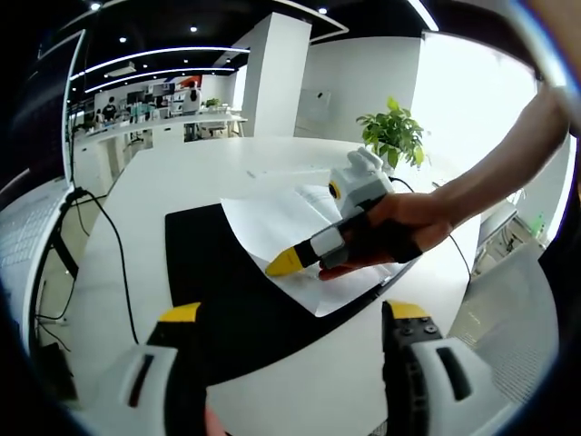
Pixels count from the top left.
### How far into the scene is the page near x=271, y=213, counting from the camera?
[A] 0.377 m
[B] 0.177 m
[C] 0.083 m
A

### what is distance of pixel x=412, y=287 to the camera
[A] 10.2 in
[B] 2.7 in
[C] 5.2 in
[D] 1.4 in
A

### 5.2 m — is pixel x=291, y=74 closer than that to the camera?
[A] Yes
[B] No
A

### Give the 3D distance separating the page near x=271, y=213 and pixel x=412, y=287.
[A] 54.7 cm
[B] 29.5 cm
B

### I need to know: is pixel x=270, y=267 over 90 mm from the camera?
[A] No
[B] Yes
B

